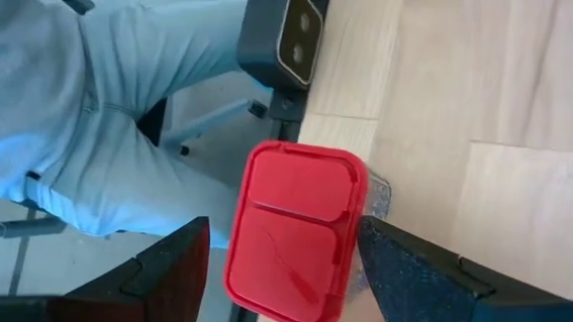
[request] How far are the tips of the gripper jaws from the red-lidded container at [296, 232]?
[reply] I'd put it at 0.8 centimeters.
